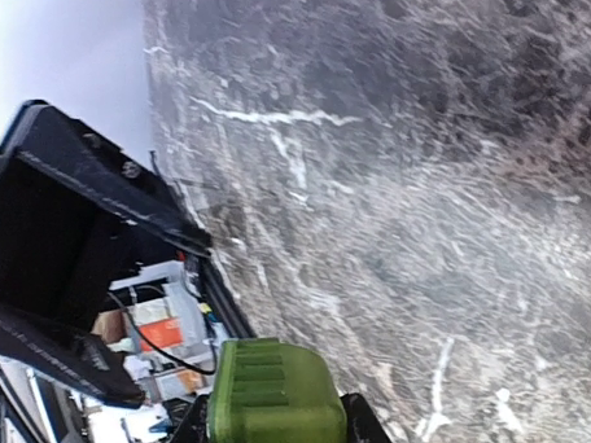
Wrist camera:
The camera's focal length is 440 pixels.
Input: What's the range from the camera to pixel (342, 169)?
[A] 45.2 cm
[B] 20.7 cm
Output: B
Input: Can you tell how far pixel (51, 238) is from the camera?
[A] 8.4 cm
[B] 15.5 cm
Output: B
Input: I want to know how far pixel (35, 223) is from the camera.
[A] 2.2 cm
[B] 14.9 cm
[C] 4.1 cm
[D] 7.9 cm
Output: B
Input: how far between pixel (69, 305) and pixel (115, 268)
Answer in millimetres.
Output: 26 mm
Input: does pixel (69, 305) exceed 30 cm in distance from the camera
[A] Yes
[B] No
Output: B
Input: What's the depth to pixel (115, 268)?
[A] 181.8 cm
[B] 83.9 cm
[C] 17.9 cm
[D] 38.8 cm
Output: C
